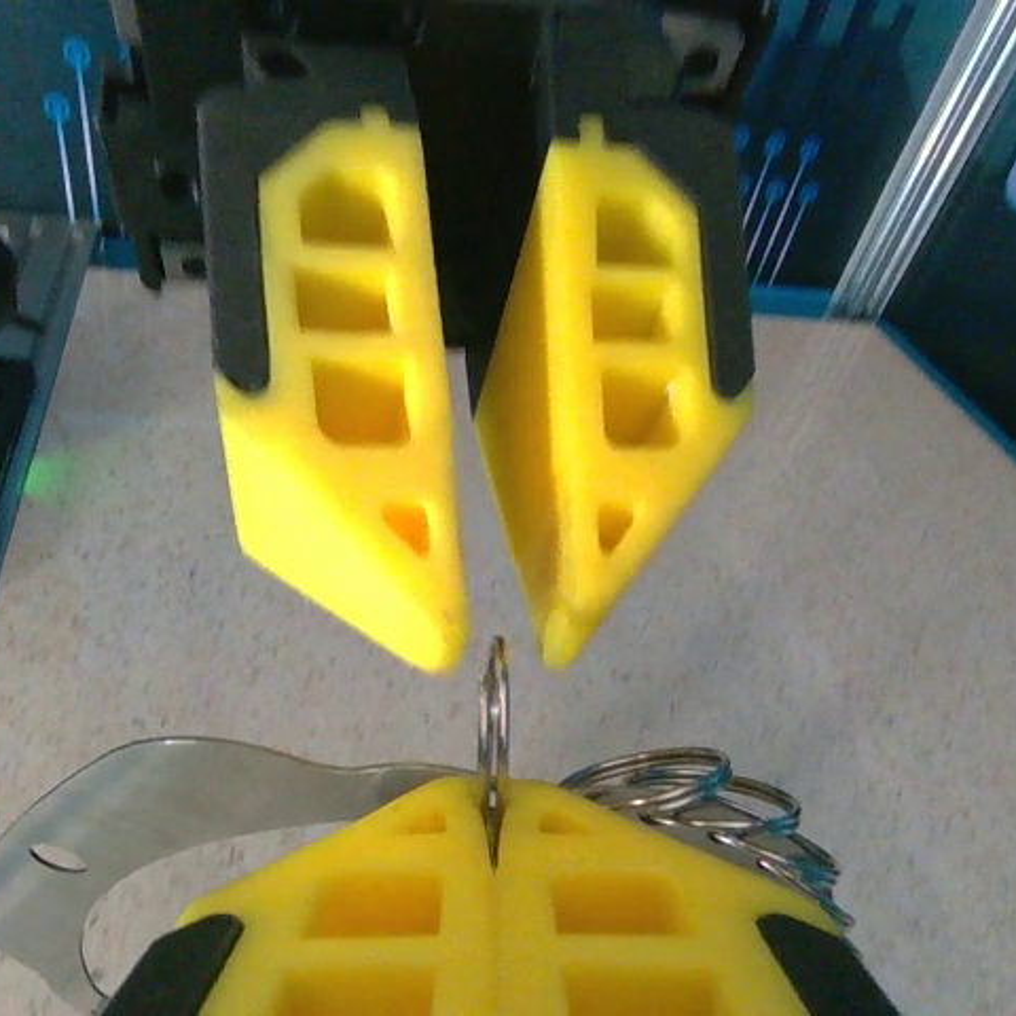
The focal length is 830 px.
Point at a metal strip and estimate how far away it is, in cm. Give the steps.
Position in the image: (953, 121)
Edge pixels: (911, 140), (961, 167)
Size in the image = sqrt((961 - 911)**2 + (167 - 140)**2) = 57 px
Physical size ~ 5.2 cm
Depth = focal length * physical size / size in the image = 830 * 5.2 / 57 = 75.7 cm
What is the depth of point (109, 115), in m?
0.123
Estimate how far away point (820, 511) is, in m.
0.557
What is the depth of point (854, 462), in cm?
61.2
